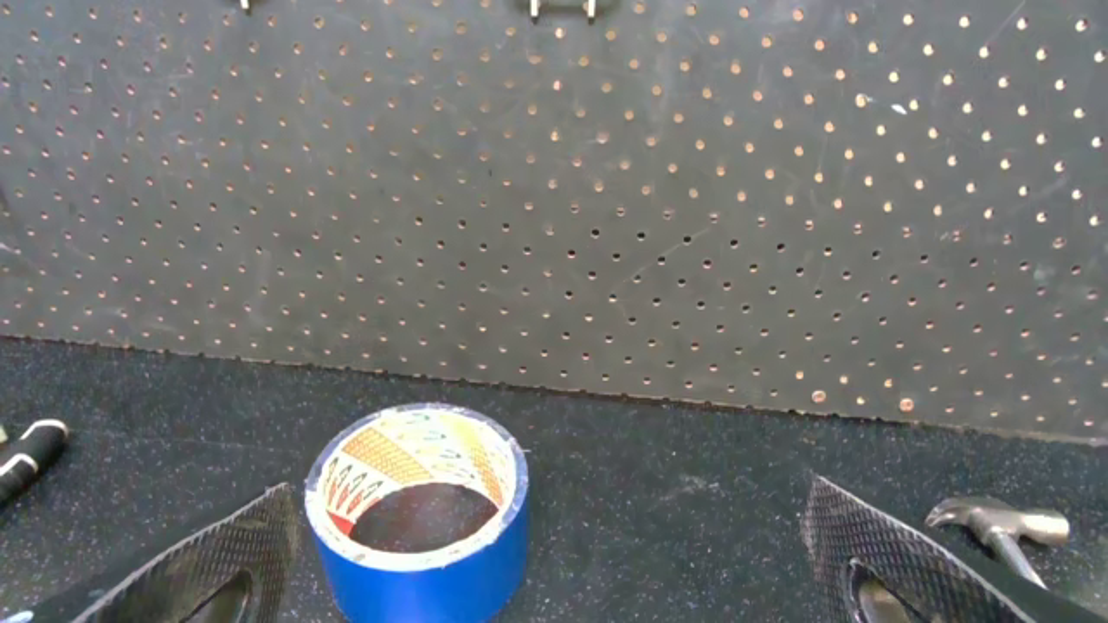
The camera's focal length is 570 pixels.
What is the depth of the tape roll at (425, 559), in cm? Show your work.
Real size ≈ 8.5 cm
Edge pixels: (307, 513), (527, 513)
Size in pixels = 527 − 307 = 220 px
Distance from the camera = focal length × real size / size in pixels = 570 × 8.5 / 220 = 22.0 cm
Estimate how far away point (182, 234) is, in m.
0.353
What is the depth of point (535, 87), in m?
0.293
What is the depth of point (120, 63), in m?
0.318
